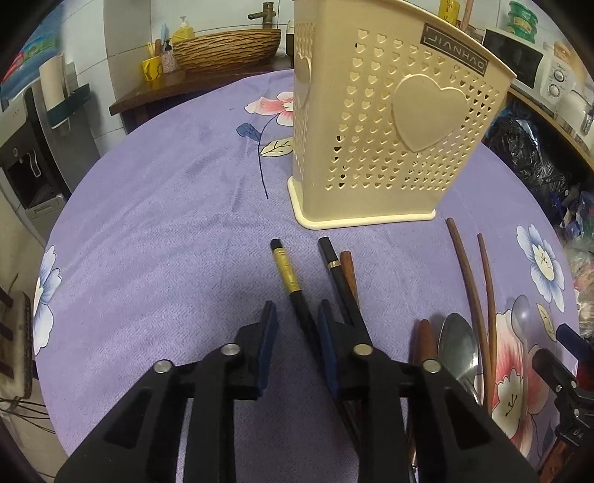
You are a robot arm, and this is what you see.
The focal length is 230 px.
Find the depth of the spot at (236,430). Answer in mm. about 88 millimetres
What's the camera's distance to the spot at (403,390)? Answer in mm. about 59 millimetres
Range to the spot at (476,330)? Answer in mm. about 123 millimetres
